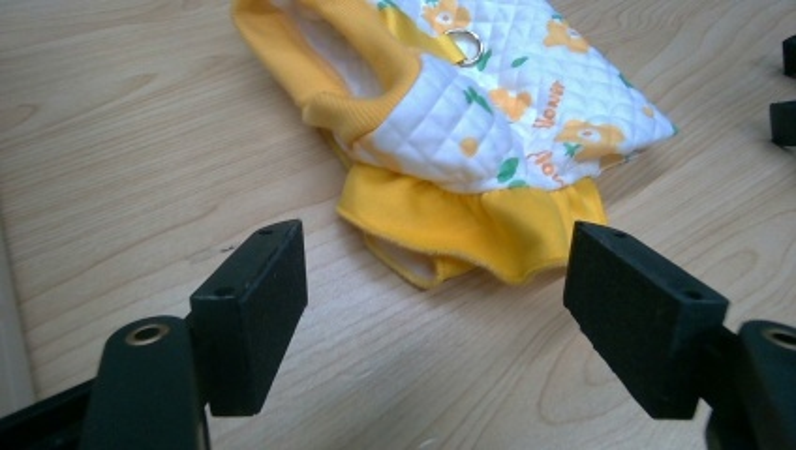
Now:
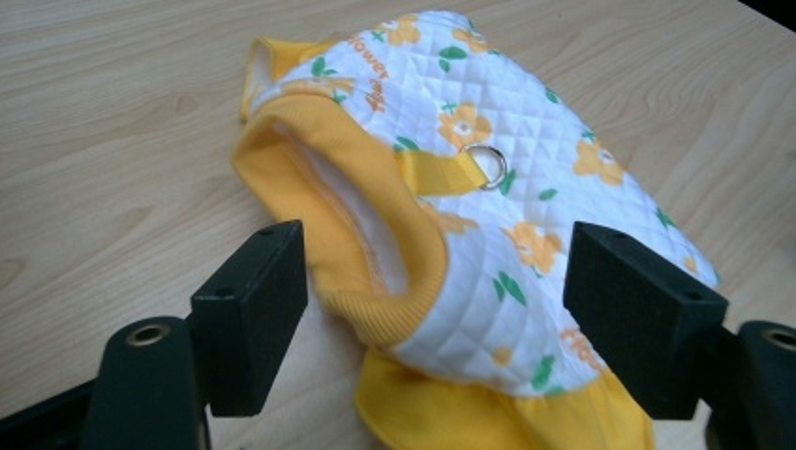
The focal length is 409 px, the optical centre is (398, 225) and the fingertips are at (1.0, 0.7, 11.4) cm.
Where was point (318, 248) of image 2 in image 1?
[306, 88]
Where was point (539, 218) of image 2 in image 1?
[512, 82]
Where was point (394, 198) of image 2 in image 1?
[376, 35]
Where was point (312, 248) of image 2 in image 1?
[302, 90]
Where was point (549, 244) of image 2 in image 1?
[520, 102]
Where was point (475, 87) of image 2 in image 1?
out of view
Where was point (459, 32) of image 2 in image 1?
out of view
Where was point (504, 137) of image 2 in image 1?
[481, 24]
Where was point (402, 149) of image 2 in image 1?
[386, 6]
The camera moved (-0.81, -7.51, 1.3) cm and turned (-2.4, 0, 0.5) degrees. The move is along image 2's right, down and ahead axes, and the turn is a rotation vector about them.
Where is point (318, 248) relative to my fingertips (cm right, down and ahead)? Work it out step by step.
In image 1: (306, 88)
Lens distortion: small
With the camera's turn undone = (306, 88) rotated by (2.4, 0, -0.5) degrees = (303, 69)
Disparity in y = 69 - 248 = -179 px
Pixels from centre = 69 - 225 = -156 px
Depth = (focal length × move down - pixels from centre × move ahead) / disparity = (409 × (-7.51) - (-156) × 1.3) / (-179) = (-3071.59 - (-202.8)) / (-179) = -2868.79 / (-179) = 16.0 cm
Right of the camera = (x - centre x) × depth / focal length = (318 - 398) × 16.0 / 409 = -3.1 cm
Down from the camera = (y - centre y) × depth / focal length = (248 - 225) × 16.0 / 409 = 0.9 cm
From the fingertips = (right, down, depth) - fingertips = (-3.1, 0.9, 16.0) - (1.0, 0.7, 11.4) = (-4.1, 0.2, 4.6) cm
Would the fingertips close on that exact spot? no
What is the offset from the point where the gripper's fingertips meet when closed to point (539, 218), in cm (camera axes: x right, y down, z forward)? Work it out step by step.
In image 1: (512, 82)
Lens distortion: small
With the camera's turn undone = (512, 82) rotated by (2.4, 0, -0.5) degrees = (512, 61)
Disparity in y = 61 - 218 = -157 px
Pixels from centre = 61 - 225 = -164 px
Depth = (focal length × move down - pixels from centre × move ahead) / disparity = (409 × (-7.51) - (-164) × 1.3) / (-157) = (-3071.59 - (-213.2)) / (-157) = -2858.39 / (-157) = 18.2 cm
Right of the camera = (x - centre x) × depth / focal length = (539 - 398) × 18.2 / 409 = 6.3 cm
Down from the camera = (y - centre y) × depth / focal length = (218 - 225) × 18.2 / 409 = -0.3 cm
From the fingertips = (right, down, depth) - fingertips = (6.3, -0.3, 18.2) - (1.0, 0.7, 11.4) = (5.3, -1.0, 6.8) cm
Would the fingertips close on that exact spot? no
